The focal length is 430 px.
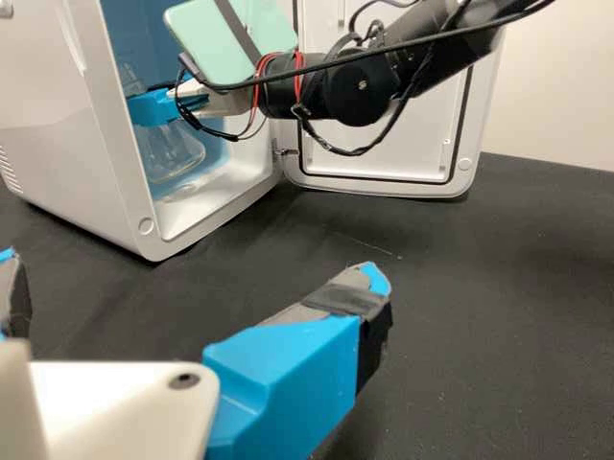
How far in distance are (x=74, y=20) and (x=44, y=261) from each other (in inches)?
11.89

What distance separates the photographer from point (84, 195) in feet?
1.631

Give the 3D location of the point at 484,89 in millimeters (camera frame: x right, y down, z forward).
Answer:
(216, -171, 523)

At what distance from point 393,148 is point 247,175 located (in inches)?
8.72

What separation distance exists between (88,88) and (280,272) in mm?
264

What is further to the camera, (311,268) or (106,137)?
(311,268)

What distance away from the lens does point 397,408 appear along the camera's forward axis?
0.349m

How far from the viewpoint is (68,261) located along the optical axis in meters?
0.530

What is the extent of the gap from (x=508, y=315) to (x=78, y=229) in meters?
0.542

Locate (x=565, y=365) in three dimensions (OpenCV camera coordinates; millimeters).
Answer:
(228, 117, 380)

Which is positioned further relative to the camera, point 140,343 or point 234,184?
point 234,184

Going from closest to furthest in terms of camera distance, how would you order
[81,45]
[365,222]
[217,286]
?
1. [81,45]
2. [217,286]
3. [365,222]

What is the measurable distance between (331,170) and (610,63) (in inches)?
16.29

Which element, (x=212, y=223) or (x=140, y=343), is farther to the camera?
(x=212, y=223)

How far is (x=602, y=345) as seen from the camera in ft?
1.303

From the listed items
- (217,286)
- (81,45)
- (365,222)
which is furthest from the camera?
(365,222)

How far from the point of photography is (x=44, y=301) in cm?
47.2

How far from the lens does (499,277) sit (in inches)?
18.87

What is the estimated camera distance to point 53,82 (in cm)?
41.7

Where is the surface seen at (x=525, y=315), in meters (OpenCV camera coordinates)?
(0.219, 0.084, 0.431)

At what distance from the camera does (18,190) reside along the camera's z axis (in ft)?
2.037

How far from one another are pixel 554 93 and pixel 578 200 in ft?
0.575

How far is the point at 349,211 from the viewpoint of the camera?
61.0 centimetres
